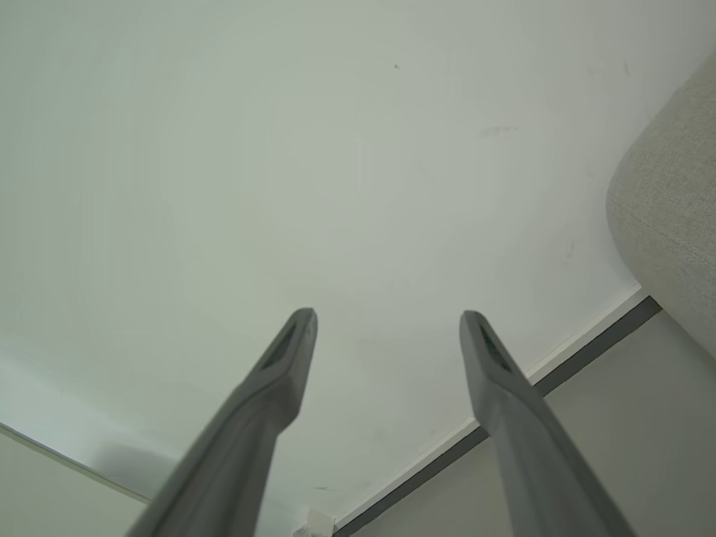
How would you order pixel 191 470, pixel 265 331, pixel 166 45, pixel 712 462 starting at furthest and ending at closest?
pixel 265 331, pixel 166 45, pixel 712 462, pixel 191 470

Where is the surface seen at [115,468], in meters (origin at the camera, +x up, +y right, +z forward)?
(-0.562, -0.684, 1.024)

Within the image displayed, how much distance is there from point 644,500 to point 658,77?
1.893ft

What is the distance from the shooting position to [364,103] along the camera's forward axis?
532 mm

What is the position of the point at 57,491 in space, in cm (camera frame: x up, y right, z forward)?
(-44.6, -60.4, 72.1)

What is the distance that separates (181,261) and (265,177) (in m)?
0.236

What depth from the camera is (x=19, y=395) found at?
0.938m

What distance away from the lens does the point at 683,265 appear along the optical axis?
0.263 metres

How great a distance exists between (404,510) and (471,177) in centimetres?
82.0

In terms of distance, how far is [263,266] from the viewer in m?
0.673

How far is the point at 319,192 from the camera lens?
23.53 inches

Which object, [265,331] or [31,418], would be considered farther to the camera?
[31,418]

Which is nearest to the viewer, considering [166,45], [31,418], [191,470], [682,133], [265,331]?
[191,470]

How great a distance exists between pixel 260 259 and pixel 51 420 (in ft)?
2.656

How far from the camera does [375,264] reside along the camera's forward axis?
63.6 centimetres

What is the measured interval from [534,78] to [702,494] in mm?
580

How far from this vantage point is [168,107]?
1.894ft

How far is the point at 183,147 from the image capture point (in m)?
0.601

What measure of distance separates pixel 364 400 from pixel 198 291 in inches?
15.82

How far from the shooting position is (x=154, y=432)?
3.045 ft

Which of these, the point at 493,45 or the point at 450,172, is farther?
the point at 450,172

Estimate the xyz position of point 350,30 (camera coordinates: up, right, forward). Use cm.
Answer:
(31.0, -1.0, 49.7)

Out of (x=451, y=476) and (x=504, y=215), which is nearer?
(x=504, y=215)
